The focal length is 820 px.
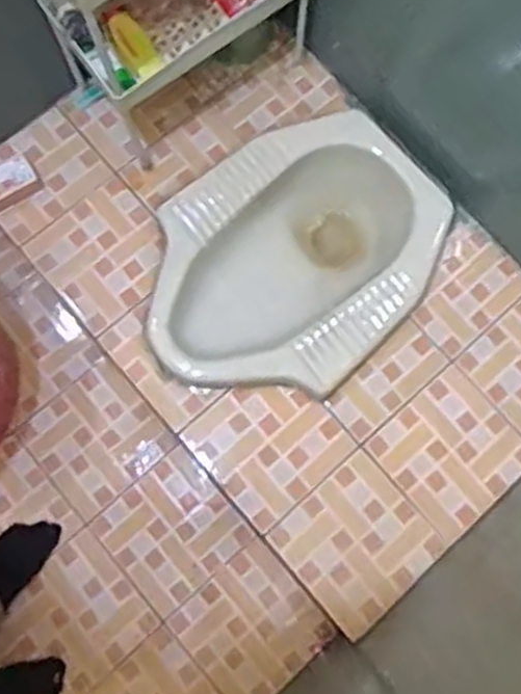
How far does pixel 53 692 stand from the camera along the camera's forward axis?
138.9 centimetres

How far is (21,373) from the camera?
57.44 inches

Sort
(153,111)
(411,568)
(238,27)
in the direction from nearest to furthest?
1. (238,27)
2. (411,568)
3. (153,111)

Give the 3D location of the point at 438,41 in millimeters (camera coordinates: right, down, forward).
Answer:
(307, -528, 1362)

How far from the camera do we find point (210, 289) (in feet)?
4.326

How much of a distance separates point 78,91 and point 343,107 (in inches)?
18.01

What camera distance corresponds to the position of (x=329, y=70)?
1.417m

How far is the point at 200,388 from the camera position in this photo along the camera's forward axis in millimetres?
1321

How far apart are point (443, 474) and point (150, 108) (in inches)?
30.90

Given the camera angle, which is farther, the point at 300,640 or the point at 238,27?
the point at 300,640

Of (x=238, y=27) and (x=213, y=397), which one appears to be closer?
(x=238, y=27)

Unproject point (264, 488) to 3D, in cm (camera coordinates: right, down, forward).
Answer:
(0.8, 21.5, 129.5)

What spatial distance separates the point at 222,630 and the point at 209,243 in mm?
627

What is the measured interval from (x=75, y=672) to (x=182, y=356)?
21.04 inches

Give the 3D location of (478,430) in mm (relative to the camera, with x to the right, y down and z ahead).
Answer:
(348, 131, 1316)

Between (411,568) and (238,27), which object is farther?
(411,568)

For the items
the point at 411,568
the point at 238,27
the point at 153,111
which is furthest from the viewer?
the point at 153,111

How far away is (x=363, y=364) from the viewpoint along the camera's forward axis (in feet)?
4.327

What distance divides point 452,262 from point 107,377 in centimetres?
63.2

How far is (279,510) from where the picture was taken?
1.290 meters

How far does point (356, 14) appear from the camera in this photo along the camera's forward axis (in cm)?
134.2

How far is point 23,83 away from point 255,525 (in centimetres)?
83.8

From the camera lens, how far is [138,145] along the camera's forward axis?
141.7 cm
